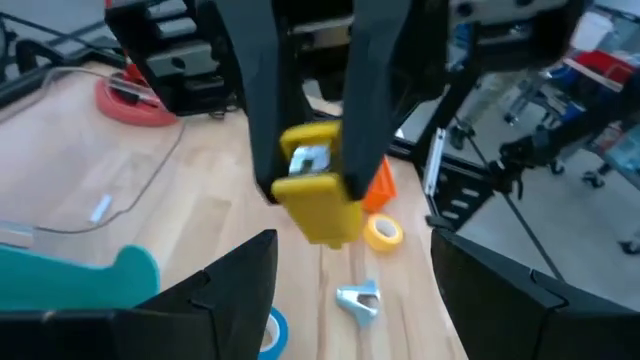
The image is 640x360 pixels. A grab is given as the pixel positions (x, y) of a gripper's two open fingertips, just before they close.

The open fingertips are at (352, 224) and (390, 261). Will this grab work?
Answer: No

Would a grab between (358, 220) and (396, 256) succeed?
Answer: Yes

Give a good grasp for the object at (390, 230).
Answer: [[359, 221], [402, 250]]

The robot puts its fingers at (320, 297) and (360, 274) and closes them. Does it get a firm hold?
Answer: No

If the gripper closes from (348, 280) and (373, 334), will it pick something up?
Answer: Yes

